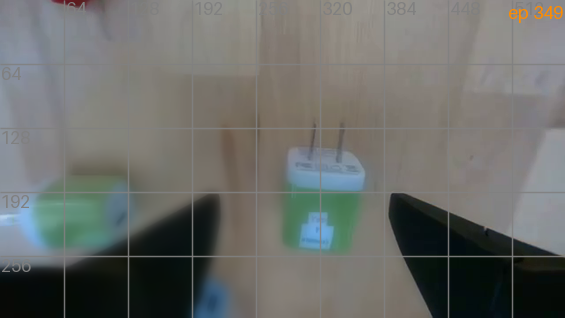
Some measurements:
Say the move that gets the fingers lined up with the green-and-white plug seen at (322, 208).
right: 6 millimeters, then down: 5 millimeters
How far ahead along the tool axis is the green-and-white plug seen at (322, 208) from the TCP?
8 millimeters
